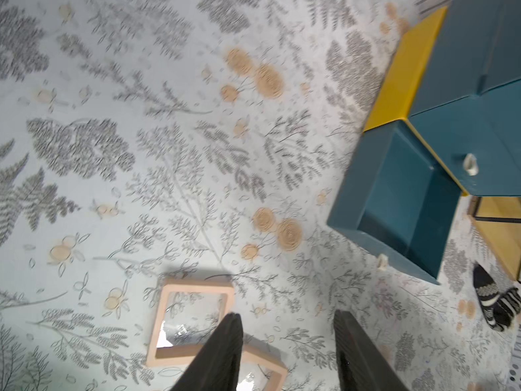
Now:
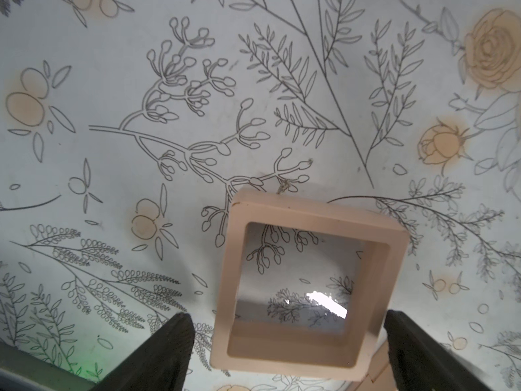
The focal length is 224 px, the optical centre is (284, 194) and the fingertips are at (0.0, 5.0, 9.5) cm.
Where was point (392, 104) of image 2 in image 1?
[229, 239]
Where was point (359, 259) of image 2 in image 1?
[220, 303]
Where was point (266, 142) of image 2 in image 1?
[178, 257]
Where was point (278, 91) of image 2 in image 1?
[183, 237]
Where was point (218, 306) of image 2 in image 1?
[149, 339]
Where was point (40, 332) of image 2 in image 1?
[25, 380]
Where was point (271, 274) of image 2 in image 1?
[177, 317]
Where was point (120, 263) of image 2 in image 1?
[93, 324]
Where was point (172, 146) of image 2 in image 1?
[133, 262]
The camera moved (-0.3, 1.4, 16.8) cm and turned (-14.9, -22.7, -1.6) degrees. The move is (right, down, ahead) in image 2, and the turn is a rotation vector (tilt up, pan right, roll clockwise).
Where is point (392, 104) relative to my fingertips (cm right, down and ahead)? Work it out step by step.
Match in image 1: (229, 239)
Lens distortion: small, but non-square pixels can throw off triangulation
Estimated depth ≈ 9.3 cm
Right of the camera ≈ 4.5 cm
Down from the camera ≈ -3.5 cm
Offset = (right, down, depth) − fingertips = (4.5, -3.5, 9.3) − (0.0, 5.0, 9.5) = (4.5, -8.5, -0.2) cm
Is that point where the fingertips would close? no
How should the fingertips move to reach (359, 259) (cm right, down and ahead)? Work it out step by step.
Match in image 1: (220, 303)
Lens distortion: small
Without the rotation = (220, 303) rotated by (14.9, 22.7, 1.6) degrees = (311, 235)
Parallax in x = 311 − 359 = -48 px
Pixels from centre = 311 − 284 = 27 px
Depth = (focal length × move right − pixels from centre × move ahead) / parallax = (224 × (-0.3) − 27 × 16.8) / (-48) = (-67.2 − 453.6) / (-48) = -520.8 / (-48) = 10.8 cm
Right of the camera ≈ 3.6 cm
Down from the camera ≈ 3.0 cm
Offset = (right, down, depth) − fingertips = (3.6, 3.0, 10.8) − (0.0, 5.0, 9.5) = (3.6, -2.0, 1.3) cm
Is that point where the fingertips would close? no
